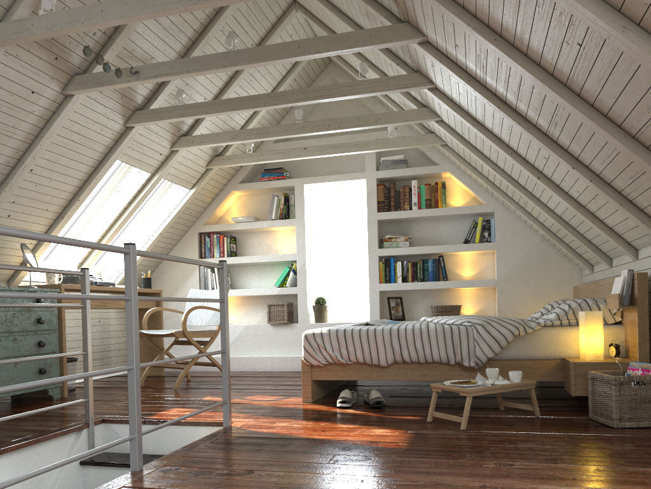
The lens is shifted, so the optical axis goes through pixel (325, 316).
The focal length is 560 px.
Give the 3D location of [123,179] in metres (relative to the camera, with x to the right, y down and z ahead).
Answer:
(-1.64, -1.12, 4.55)

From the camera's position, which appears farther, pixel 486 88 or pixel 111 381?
pixel 111 381

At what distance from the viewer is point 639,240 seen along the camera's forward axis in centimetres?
292

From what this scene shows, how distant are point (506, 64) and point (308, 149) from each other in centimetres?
265

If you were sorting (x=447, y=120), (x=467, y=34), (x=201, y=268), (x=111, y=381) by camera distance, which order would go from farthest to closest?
(x=201, y=268)
(x=111, y=381)
(x=447, y=120)
(x=467, y=34)

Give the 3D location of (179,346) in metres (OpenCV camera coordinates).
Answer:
(-1.49, 0.29, 5.70)

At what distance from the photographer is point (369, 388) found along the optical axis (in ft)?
13.1

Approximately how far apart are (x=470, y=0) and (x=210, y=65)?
59.8 inches

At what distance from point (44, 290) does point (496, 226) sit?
3.61m

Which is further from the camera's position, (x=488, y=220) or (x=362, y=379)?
(x=488, y=220)

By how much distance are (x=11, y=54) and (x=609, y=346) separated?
136 inches

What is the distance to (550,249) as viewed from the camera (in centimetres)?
476

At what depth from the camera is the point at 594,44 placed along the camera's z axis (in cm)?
168

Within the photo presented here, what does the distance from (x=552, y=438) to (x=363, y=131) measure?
383cm

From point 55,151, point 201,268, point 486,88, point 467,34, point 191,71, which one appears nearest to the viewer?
point 467,34

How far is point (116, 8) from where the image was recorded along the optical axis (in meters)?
2.48

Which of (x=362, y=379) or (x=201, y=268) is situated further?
(x=201, y=268)

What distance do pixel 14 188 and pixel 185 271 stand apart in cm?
226

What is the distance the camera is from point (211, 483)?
1.85 m

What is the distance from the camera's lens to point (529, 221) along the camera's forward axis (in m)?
4.38

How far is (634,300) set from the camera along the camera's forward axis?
279cm

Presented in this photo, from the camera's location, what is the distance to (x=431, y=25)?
2549 millimetres

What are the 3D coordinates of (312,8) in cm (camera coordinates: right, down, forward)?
(-9, -221, 400)
